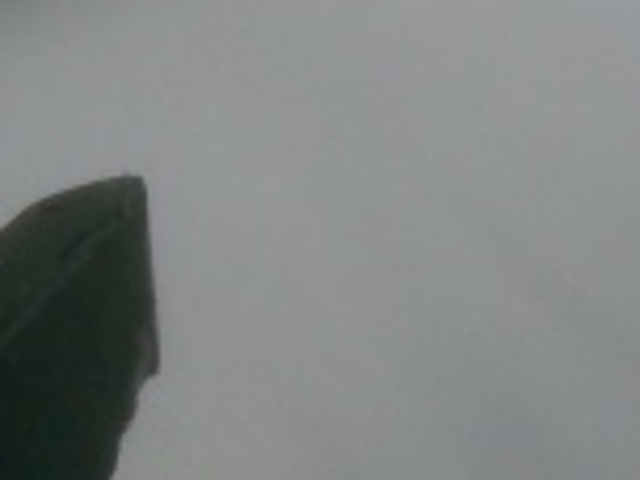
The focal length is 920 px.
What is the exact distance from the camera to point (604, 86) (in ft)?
0.865

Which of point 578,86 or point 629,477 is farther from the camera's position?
point 578,86

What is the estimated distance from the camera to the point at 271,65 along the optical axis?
0.925 feet

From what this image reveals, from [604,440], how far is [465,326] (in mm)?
42

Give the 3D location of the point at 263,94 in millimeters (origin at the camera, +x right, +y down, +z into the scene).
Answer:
(-16, -44, 275)

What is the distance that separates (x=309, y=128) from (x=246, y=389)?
0.082 meters

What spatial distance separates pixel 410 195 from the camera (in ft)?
0.808

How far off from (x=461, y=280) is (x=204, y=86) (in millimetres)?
103

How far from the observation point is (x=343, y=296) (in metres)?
0.230

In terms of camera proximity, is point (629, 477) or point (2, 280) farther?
point (629, 477)

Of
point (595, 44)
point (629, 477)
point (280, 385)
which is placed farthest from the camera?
point (595, 44)

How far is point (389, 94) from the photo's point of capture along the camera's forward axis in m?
0.270

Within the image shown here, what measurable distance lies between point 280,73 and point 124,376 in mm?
198

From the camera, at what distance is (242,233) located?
245mm

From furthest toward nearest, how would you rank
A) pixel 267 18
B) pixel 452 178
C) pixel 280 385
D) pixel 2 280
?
pixel 267 18, pixel 452 178, pixel 280 385, pixel 2 280

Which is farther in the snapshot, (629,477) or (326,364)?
(326,364)

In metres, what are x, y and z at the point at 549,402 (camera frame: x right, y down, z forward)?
(0.053, 0.037, 0.207)

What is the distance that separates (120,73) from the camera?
0.287 m

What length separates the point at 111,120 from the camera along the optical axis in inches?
10.81

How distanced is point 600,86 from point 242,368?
13.3 centimetres

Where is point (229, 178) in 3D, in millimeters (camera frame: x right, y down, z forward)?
(-24, -17, 257)

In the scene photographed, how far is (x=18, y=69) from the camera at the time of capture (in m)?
0.291

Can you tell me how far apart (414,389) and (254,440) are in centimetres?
3.8
